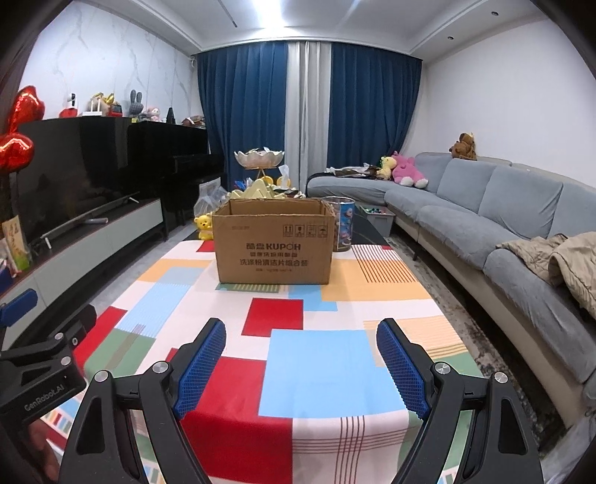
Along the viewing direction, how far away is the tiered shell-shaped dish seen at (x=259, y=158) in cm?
77.7

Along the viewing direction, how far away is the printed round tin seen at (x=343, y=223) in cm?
61.1

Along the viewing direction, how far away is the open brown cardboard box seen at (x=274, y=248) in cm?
43.7

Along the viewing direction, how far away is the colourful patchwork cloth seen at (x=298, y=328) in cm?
35.8

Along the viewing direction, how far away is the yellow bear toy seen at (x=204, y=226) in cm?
68.5

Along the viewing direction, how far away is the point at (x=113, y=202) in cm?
135.6

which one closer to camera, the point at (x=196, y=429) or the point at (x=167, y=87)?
point at (x=196, y=429)

